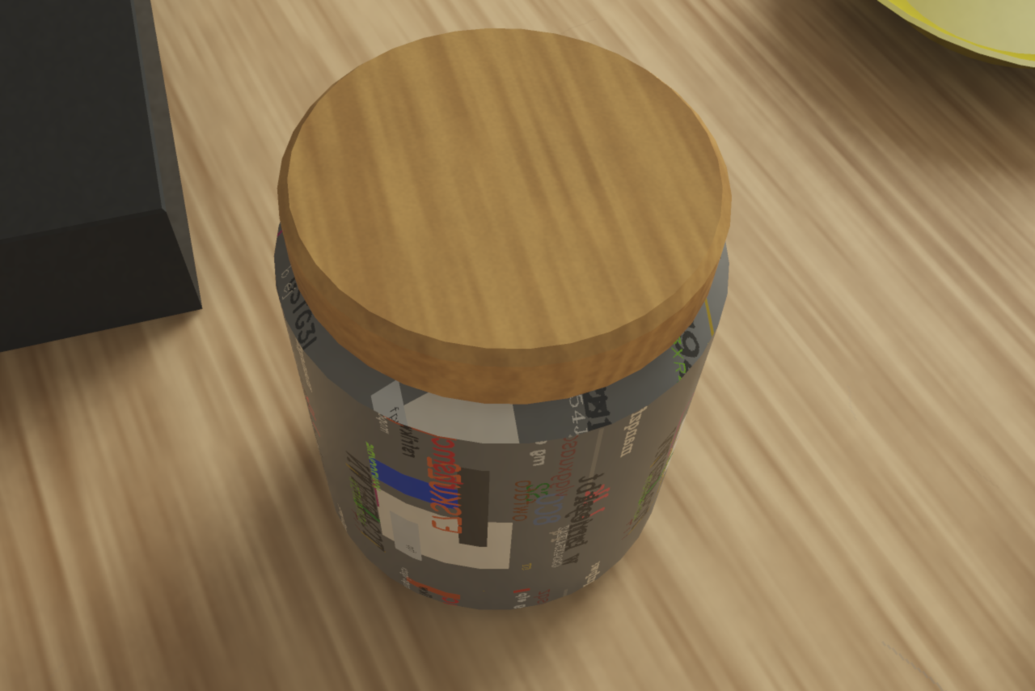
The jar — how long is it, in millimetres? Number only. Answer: 125
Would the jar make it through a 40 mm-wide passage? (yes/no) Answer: No
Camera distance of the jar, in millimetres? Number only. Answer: 156
